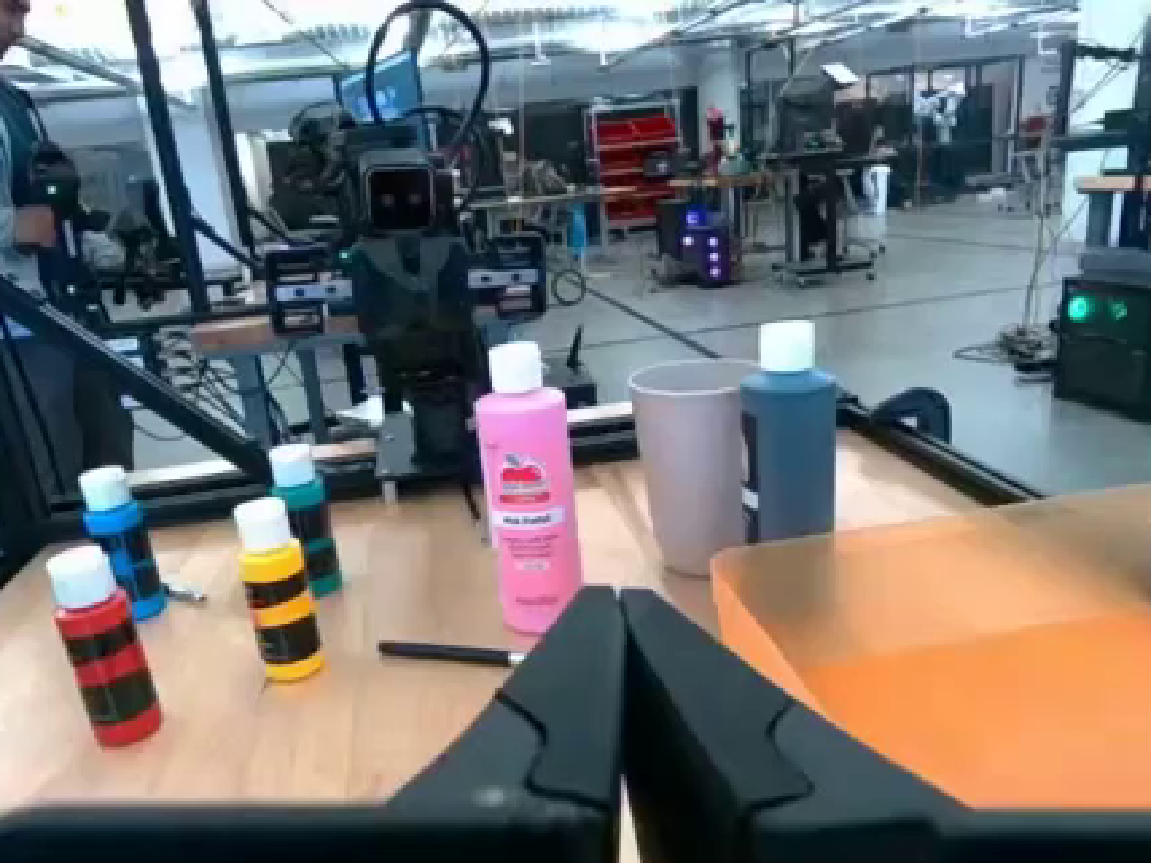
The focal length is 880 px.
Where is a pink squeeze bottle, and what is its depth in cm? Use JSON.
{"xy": [520, 412], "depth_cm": 45.7}
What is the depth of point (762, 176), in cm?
488.2
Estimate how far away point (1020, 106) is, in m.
4.96
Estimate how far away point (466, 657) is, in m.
0.48
